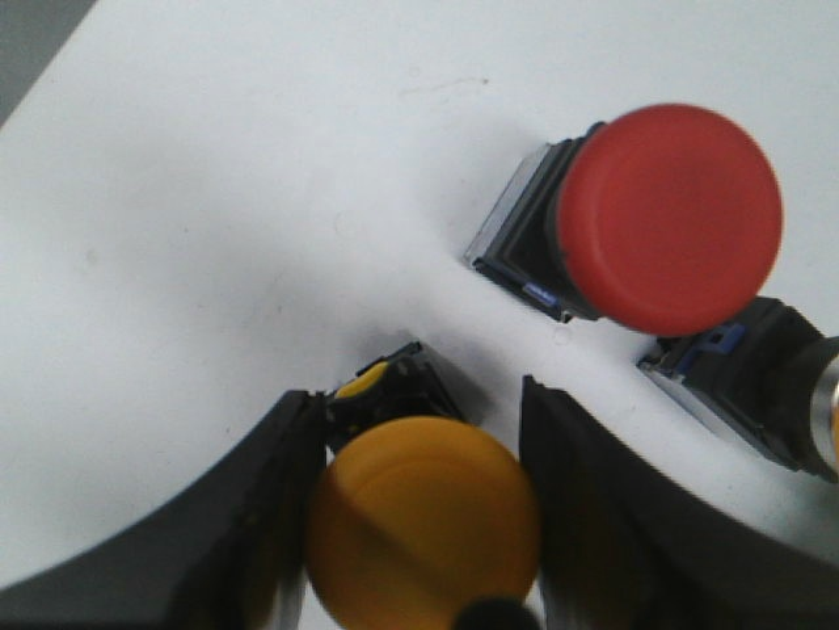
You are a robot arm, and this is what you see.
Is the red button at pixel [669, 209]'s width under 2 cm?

No.

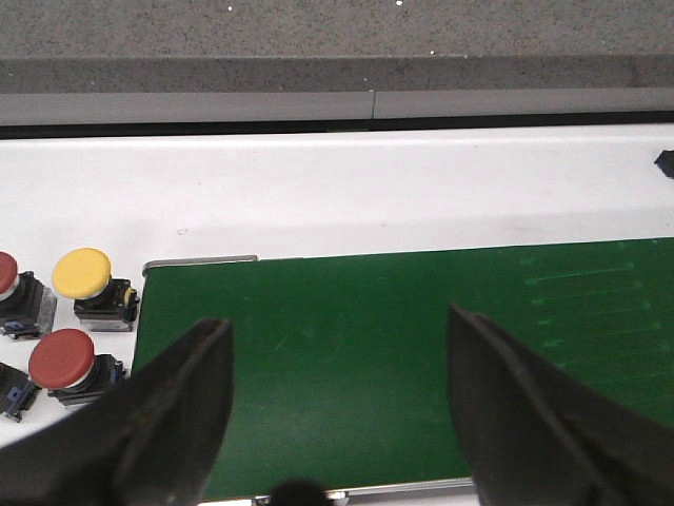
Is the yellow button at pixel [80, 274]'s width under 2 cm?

No.

